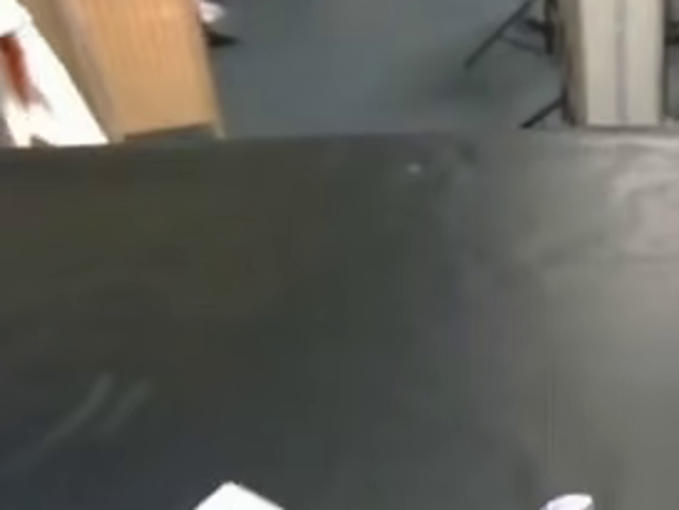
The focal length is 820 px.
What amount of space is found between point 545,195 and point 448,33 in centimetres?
347.0

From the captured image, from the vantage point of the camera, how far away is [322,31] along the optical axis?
13.267ft

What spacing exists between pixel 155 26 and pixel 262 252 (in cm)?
233.2

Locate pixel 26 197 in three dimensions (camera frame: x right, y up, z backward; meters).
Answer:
(-0.179, 0.031, -0.538)

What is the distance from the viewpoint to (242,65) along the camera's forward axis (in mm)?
3707

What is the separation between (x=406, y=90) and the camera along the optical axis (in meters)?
3.153

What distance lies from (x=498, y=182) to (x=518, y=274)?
9.9 centimetres

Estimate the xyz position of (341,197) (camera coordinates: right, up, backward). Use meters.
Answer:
(0.003, 0.031, -0.472)

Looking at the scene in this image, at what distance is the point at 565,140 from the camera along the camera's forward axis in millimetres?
492

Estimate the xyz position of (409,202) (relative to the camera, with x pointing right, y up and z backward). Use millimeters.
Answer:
(39, 28, -452)

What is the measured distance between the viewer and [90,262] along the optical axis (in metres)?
0.453

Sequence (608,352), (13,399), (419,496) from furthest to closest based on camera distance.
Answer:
(13,399) → (608,352) → (419,496)

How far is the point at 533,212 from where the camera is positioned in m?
0.420

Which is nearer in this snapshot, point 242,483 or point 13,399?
point 242,483

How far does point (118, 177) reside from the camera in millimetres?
543

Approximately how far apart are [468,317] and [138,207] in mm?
231

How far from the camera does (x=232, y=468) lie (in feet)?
0.966

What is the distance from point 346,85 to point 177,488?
10.161 ft

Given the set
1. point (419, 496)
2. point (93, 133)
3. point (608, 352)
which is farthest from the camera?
point (93, 133)

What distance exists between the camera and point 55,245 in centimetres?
47.7

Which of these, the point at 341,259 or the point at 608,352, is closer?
the point at 608,352

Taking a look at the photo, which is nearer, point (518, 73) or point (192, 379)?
point (192, 379)

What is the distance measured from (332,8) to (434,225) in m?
4.167
